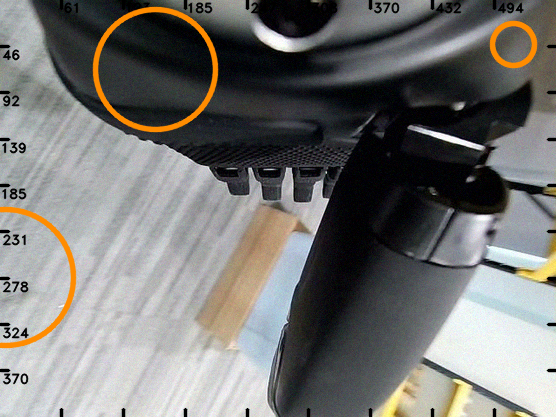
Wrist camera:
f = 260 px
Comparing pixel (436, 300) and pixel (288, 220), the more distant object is pixel (288, 220).
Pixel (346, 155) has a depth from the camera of 3.7 inches.
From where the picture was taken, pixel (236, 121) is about 2.3 inches away.
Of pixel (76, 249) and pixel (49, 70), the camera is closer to pixel (49, 70).
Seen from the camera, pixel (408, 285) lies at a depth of 2.3 inches.
